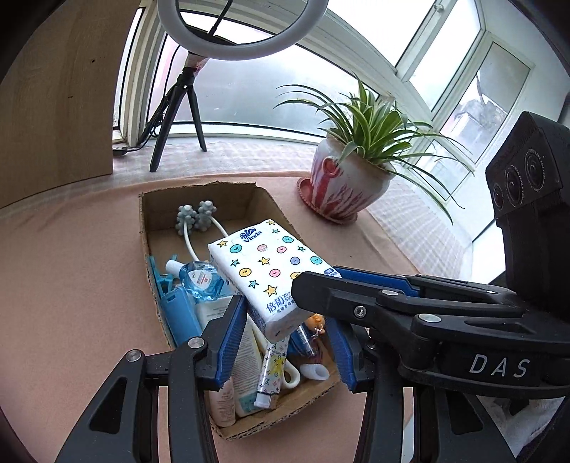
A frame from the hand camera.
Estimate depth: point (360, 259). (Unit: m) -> about 0.395 m
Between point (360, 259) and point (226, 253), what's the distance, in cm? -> about 31.7 cm
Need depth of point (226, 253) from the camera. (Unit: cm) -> about 13.3 cm
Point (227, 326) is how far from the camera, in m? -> about 0.090 m
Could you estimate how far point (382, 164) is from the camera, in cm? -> about 36.8 cm
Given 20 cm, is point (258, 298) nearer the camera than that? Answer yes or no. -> yes
